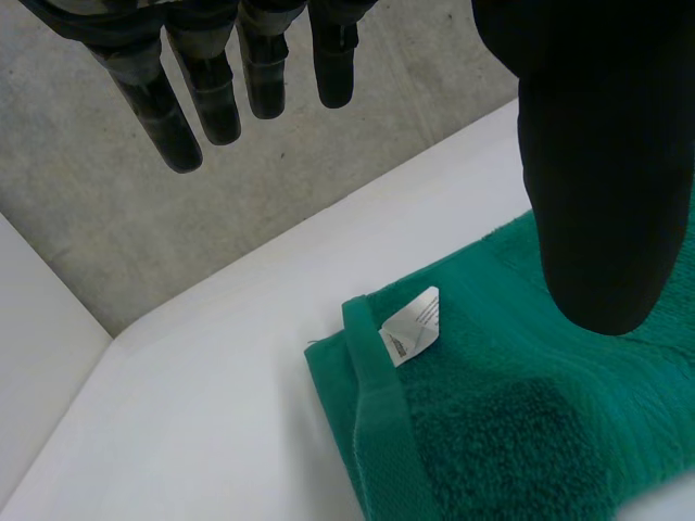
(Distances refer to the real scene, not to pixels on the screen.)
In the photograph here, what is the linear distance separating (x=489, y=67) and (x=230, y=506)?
2.159 feet

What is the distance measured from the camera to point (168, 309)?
1.978 ft

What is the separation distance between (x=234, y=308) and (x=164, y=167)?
0.251 m

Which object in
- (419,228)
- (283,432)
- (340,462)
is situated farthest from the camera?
(419,228)

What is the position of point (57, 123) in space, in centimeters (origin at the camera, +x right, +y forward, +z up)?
(-37.6, 54.5, 18.2)

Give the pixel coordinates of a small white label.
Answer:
(412, 327)

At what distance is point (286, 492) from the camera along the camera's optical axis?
0.687ft

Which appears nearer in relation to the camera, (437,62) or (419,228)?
(419,228)

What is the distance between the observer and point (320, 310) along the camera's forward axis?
0.361 m

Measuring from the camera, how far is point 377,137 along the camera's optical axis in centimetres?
63.8

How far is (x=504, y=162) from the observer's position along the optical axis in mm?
454

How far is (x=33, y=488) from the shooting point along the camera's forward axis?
0.349 meters

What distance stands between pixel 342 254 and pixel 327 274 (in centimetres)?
3.5

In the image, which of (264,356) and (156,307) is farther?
(156,307)

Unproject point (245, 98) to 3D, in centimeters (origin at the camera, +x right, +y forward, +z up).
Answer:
(-14.0, 58.0, 22.7)

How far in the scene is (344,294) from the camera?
365 mm

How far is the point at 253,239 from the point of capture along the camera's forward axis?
645mm

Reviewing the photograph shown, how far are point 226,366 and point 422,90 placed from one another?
0.488 metres

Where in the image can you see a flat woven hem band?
(380, 435)
